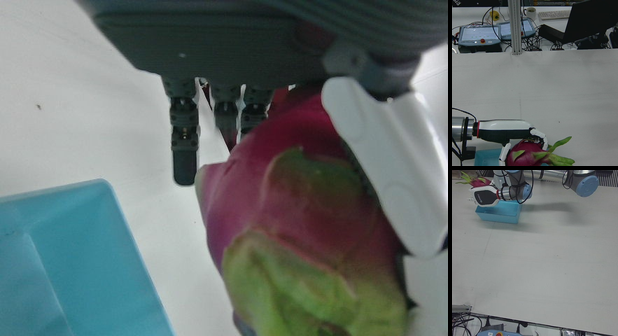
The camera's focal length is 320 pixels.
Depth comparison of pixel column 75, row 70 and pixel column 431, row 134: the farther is pixel column 75, row 70.
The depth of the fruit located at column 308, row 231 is 3.2 inches.
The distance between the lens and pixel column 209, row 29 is 3.2 inches.
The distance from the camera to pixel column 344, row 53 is 2.9 inches.
